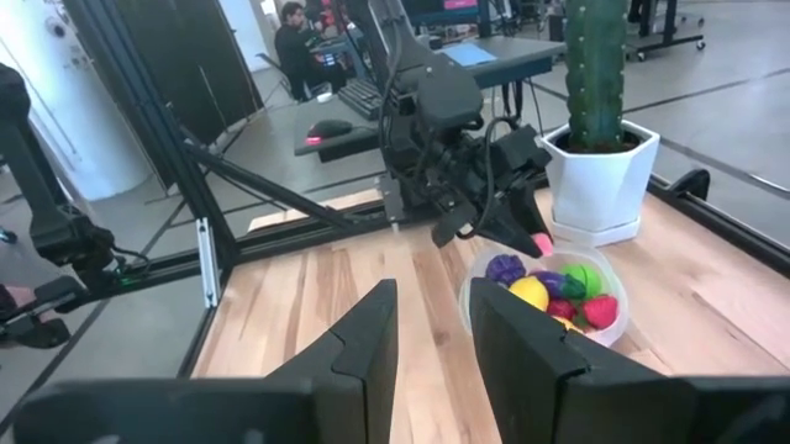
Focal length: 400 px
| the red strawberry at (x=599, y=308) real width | 1.2 inches |
